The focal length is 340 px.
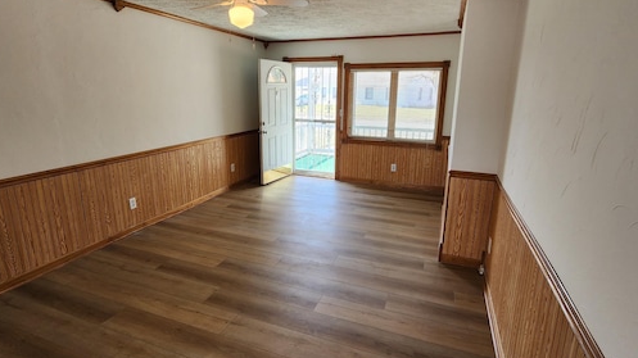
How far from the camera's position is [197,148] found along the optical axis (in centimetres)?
423

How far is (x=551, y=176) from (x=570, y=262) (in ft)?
1.31

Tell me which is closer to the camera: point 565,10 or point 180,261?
point 565,10

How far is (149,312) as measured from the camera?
7.24ft

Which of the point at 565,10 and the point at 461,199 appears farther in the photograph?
the point at 461,199

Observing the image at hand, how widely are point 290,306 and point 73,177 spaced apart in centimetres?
216

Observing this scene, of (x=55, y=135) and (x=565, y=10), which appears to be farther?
(x=55, y=135)

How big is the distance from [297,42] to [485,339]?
4.64m

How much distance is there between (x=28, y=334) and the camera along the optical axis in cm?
197

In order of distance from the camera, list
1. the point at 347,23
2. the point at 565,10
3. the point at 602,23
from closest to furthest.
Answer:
1. the point at 602,23
2. the point at 565,10
3. the point at 347,23

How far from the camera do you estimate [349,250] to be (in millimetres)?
3090

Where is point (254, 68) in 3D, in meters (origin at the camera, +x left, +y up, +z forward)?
(1.03, 1.76, 5.28)

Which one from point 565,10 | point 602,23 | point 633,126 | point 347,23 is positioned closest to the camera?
point 633,126

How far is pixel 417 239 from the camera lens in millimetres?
3354

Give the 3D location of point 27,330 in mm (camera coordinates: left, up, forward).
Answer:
(1781, -924, 2006)

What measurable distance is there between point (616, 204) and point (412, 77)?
428 cm

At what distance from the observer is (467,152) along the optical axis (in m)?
2.67

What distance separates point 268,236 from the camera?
3342 millimetres

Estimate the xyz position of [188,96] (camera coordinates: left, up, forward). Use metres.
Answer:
(1.59, 0.99, 3.99)

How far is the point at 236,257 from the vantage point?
9.62 ft

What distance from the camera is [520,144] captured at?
1945 mm

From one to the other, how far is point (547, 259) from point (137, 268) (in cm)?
279

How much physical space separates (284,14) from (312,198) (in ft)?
7.43
